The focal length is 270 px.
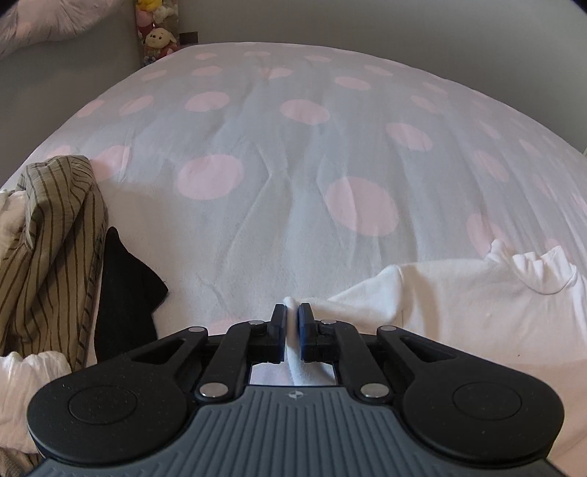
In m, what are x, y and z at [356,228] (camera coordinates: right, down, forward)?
(0.054, -0.015, 0.234)

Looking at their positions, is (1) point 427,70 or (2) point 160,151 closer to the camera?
(2) point 160,151

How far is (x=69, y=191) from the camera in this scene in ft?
0.592

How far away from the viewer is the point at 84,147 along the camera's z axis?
0.305 meters

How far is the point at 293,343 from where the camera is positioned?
14.6cm

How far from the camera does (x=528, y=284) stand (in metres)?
0.195

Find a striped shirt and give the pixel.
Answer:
[55, 250]

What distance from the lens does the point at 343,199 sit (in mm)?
253

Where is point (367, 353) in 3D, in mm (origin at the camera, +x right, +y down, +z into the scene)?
(23, 34, 80)

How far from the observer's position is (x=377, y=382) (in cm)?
6.4

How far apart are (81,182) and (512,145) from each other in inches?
28.73

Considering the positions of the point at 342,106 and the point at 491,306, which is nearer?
the point at 491,306

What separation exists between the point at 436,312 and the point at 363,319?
2.79 inches

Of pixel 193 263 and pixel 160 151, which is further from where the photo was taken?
pixel 160 151

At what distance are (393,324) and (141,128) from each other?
0.393 metres

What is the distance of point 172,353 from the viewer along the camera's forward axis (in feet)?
0.271

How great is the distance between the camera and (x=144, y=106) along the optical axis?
37.5 cm

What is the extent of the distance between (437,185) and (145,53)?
5.878 ft
